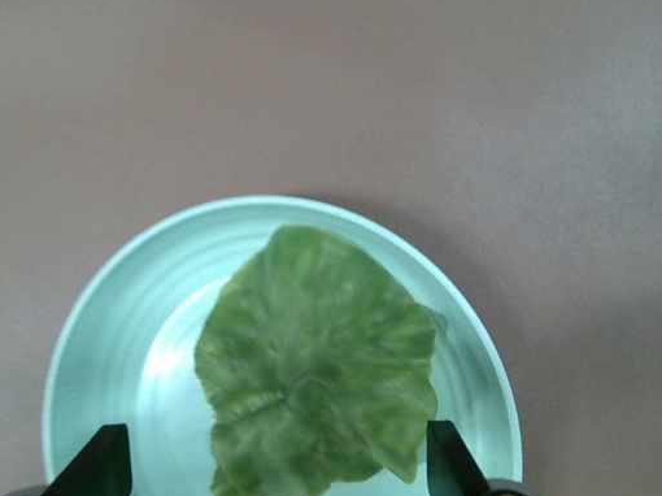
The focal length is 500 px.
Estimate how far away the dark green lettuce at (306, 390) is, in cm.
20.8
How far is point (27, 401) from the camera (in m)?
0.254
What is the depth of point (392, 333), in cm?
19.6
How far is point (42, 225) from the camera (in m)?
0.255
